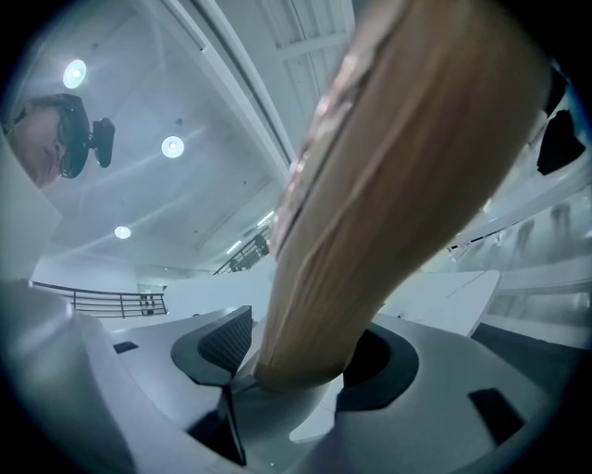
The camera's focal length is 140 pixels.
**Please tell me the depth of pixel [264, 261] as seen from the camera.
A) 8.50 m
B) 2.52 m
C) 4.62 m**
C) 4.62 m

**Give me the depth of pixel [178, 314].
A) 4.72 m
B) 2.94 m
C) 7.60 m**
B) 2.94 m

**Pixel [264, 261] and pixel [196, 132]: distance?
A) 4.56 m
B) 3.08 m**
A) 4.56 m

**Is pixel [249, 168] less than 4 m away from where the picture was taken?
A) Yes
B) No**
B) No

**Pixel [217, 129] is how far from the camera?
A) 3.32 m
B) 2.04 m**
A) 3.32 m

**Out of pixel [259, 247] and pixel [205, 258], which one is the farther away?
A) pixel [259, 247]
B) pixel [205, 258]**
B) pixel [205, 258]

